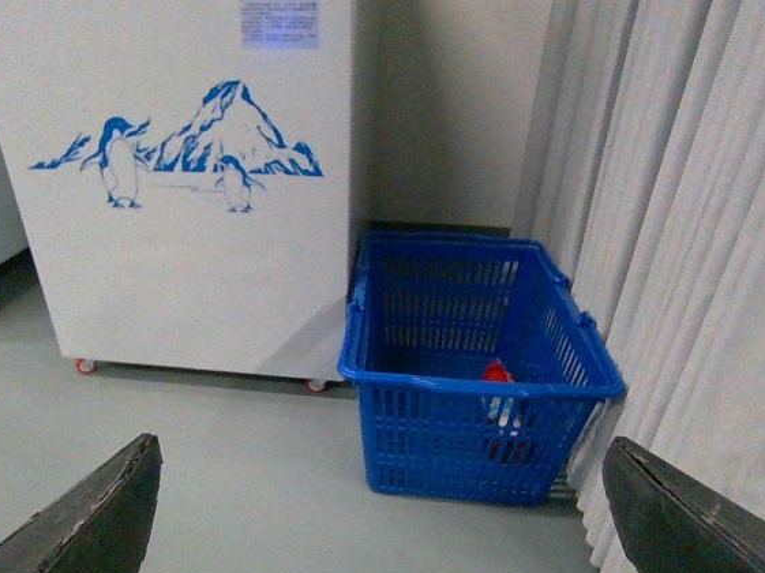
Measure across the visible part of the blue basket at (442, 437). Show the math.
Real size ≈ 33.5 cm
Edge pixels: (340, 355), (624, 382)
Size in the image = sqrt((624 - 340)^2 + (382 - 355)^2) = 285 px
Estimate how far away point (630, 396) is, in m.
0.611
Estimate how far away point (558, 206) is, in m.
0.883
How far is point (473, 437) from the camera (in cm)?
72.8
